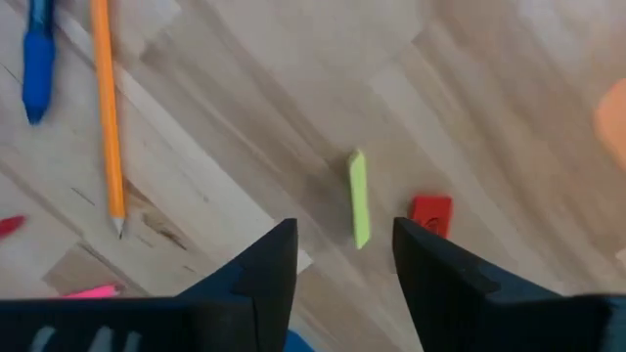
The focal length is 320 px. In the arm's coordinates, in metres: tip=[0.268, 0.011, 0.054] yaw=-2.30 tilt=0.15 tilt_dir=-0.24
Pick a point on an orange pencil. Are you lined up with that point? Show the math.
Orange pencil: at (109, 111)
Spot straight below the gripper: (347, 185)
Error right in the picture ≈ -0.125 m
Error up in the picture ≈ 0.039 m
Picture right, in the arm's axes = (cos(yaw), sin(yaw)) = (cos(-2.30), sin(-2.30)) = (-0.666, -0.746)
Picture up, in the arm's axes = (-sin(yaw), cos(yaw)) = (0.746, -0.666)
Move = error right × picture right + error up × picture up = -0.125 × (-0.666, -0.746) + 0.039 × (0.746, -0.666) = (0.112, 0.067) m
Goal = tip + move = (0.268, 0.011) + (0.112, 0.067) = (0.380, 0.078) m
Length of the move = √(0.112² + 0.067²) = 0.131 m
Lined up (within 0.02 m)? 0.131 ≥ 0.02, so no
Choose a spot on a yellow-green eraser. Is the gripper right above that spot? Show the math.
Yellow-green eraser: at (360, 198)
Spot straight below the gripper: (347, 185)
Error right in the picture ≈ 0.007 m
Error up in the picture ≈ -0.007 m
Picture right, in the arm's axes = (cos(yaw), sin(yaw)) = (cos(-2.30), sin(-2.30)) = (-0.666, -0.746)
Picture up, in the arm's axes = (-sin(yaw), cos(yaw)) = (0.746, -0.666)
Move = error right × picture right + error up × picture up = 0.007 × (-0.666, -0.746) + (-0.007) × (0.746, -0.666) = (-0.010, -0.001) m
Goal = tip + move = (0.268, 0.011) + (-0.010, -0.001) = (0.258, 0.010) m
Length of the move = √((-0.010)² + (-0.001)²) = 0.010 m
Lined up (within 0.02 m)? 0.010 < 0.02, so yes
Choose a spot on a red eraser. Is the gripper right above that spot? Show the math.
Red eraser: at (430, 214)
Spot straight below the gripper: (347, 185)
Error right in the picture ≈ 0.046 m
Error up in the picture ≈ -0.015 m
Picture right, in the arm's axes = (cos(yaw), sin(yaw)) = (cos(-2.30), sin(-2.30)) = (-0.666, -0.746)
Picture up, in the arm's axes = (-sin(yaw), cos(yaw)) = (0.746, -0.666)
Move = error right × picture right + error up × picture up = 0.046 × (-0.666, -0.746) + (-0.015) × (0.746, -0.666) = (-0.042, -0.024) m
Goal = tip + move = (0.268, 0.011) + (-0.042, -0.024) = (0.226, -0.013) m
Length of the move = √((-0.042)² + (-0.024)²) = 0.048 m
Lined up (within 0.02 m)? 0.048 ≥ 0.02, so no
